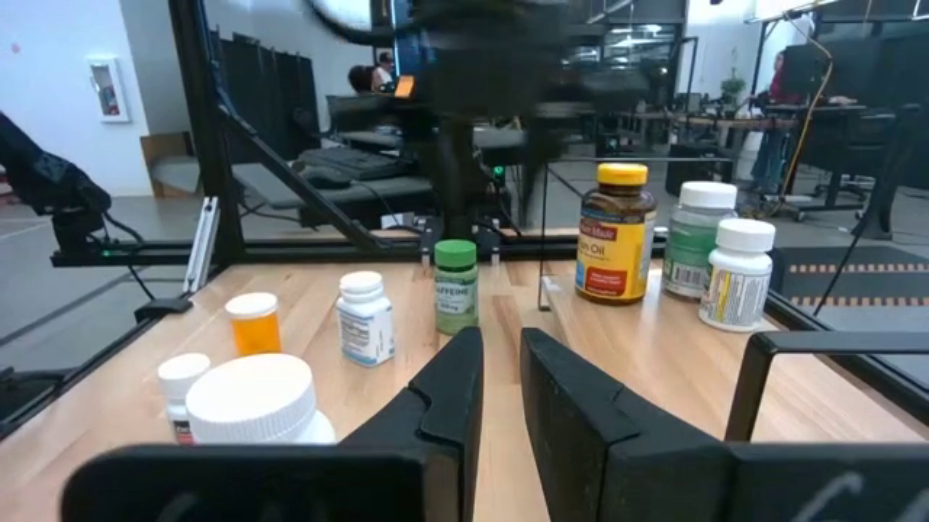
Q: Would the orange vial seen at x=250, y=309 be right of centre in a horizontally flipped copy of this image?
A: yes
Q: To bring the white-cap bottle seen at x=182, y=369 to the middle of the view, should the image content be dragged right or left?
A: right
